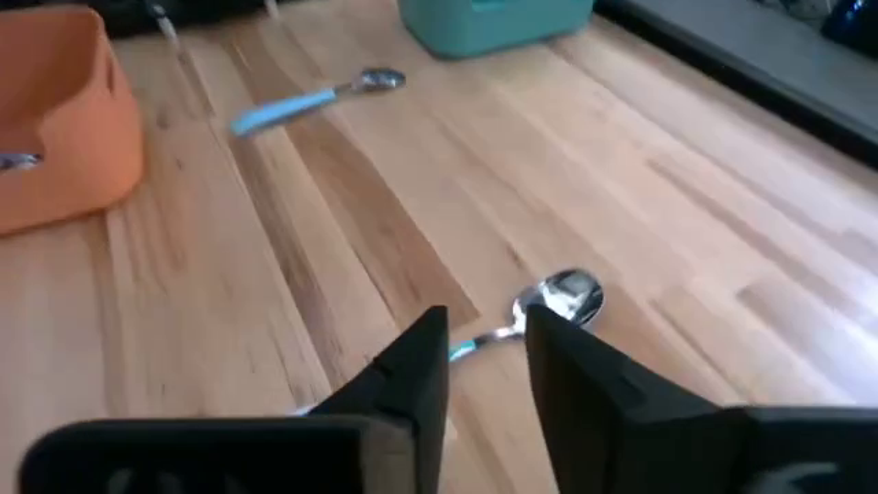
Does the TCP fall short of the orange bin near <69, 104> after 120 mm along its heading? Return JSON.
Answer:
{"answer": true}
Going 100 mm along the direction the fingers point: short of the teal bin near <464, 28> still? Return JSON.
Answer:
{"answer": true}
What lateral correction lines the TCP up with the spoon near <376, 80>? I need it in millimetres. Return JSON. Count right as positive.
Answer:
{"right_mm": -74}
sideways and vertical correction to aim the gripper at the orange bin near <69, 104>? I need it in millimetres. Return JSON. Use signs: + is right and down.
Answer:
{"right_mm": -224, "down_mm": -44}
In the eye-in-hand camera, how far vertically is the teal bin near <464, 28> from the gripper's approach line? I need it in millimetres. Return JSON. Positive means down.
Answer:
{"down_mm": -101}
